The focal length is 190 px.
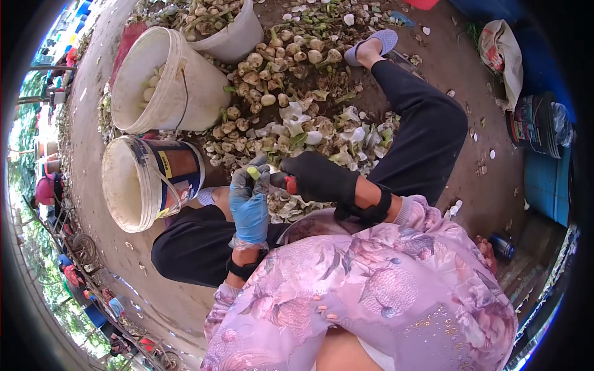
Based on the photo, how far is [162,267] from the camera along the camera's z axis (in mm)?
292

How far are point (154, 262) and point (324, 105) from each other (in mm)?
669

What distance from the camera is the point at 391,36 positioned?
447 mm

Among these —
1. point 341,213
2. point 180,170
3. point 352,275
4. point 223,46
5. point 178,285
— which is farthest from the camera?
point 178,285

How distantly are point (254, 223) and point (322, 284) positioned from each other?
12.6cm

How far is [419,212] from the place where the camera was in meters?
0.23

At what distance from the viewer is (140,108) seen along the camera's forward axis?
1.418 ft

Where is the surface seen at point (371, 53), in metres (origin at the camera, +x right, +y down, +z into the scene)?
(0.240, -0.416, 0.450)

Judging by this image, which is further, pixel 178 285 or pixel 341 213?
pixel 178 285

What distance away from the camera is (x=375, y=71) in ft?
1.46

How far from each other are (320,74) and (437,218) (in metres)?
0.56

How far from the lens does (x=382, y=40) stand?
45.6 cm

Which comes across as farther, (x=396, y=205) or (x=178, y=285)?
(x=178, y=285)

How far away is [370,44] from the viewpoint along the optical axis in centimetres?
45.3

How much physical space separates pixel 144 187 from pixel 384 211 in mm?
544

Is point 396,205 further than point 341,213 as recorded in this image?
No

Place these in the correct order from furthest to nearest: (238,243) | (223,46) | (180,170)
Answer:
(180,170)
(223,46)
(238,243)

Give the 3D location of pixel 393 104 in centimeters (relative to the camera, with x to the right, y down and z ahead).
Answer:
(25.6, -21.1, 41.0)

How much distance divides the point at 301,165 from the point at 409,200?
0.18 meters

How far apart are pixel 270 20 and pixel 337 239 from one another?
2.763 ft

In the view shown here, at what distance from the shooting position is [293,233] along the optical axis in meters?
0.33

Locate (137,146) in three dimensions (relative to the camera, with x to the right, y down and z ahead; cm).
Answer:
(-43.7, -11.1, 38.3)

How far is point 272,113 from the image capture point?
645 mm
